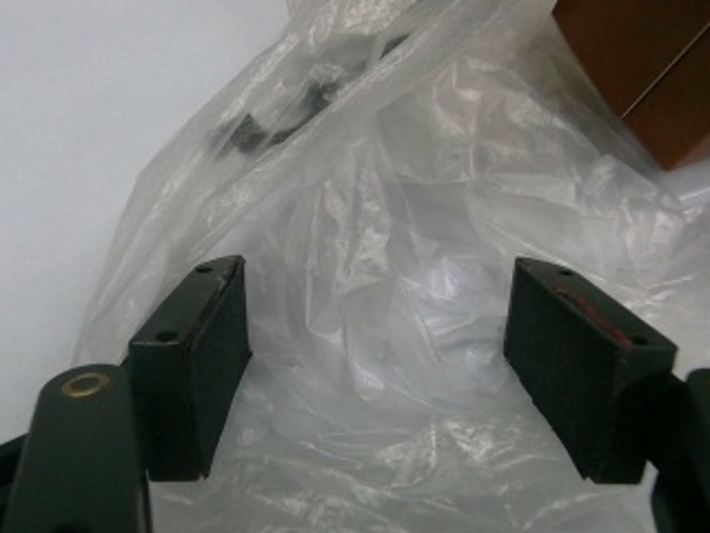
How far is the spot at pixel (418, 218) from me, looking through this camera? It's roughly 10.7 centimeters from the lens.
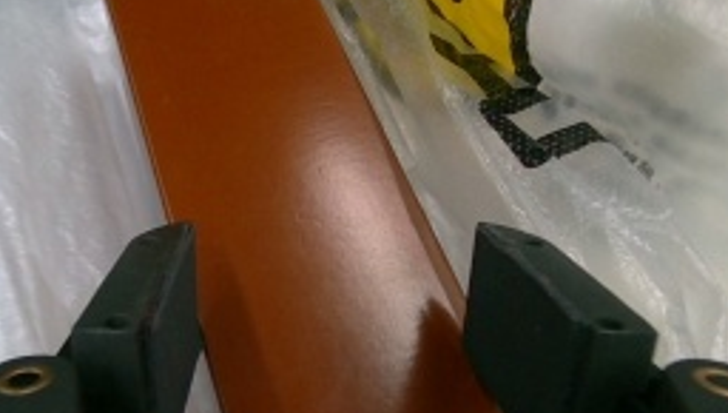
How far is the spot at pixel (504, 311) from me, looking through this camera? It's roughly 9.3 centimeters from the lens.
